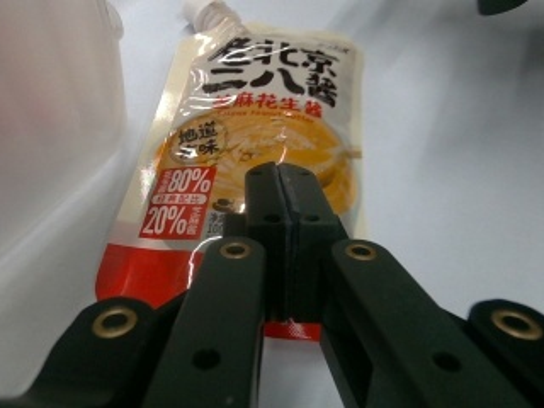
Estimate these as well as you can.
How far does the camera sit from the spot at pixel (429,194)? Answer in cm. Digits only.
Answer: 16.0
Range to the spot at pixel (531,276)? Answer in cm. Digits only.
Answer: 14.5
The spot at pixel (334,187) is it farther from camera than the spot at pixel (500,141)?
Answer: no
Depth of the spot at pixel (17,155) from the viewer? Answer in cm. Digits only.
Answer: 10.3
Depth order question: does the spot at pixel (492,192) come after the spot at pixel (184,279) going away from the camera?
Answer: yes
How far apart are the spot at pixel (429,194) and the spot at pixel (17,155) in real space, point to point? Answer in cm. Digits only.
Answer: 15.2
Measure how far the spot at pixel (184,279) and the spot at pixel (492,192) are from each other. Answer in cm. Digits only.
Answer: 13.5
